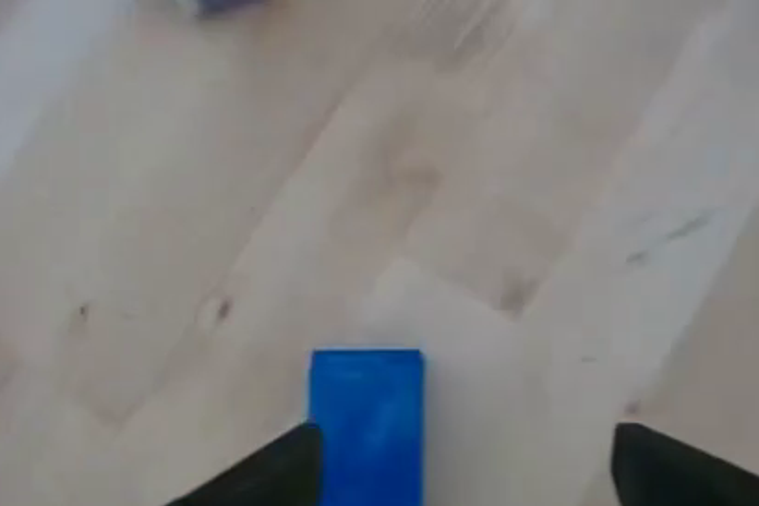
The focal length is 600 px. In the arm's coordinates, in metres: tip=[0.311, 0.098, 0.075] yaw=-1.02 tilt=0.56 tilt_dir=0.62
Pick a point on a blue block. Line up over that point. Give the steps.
Blue block: pixel (364, 453)
Spot straight below the gripper: (453, 452)
Offset right in the image ~ -0.026 m
Offset up in the image ~ 0.000 m
Image right, in the arm's axes = (cos(yaw), sin(yaw)) = (cos(-1.02), sin(-1.02)) = (0.523, -0.852)
Image up, in the arm's axes = (-sin(yaw), cos(yaw)) = (0.852, 0.523)
Move = offset right * image right + offset up * image up = -0.026 * (0.523, -0.852) + 0.000 * (0.852, 0.523) = (-0.014, 0.022) m
Goal = tip + move = (0.311, 0.098) + (-0.014, 0.022) = (0.297, 0.120) m
Distance to move = sqrt((-0.014)**2 + 0.022**2) = 0.026 m
Lined up before the move (within 0.02 m)? 0.026 >= 0.02, so no
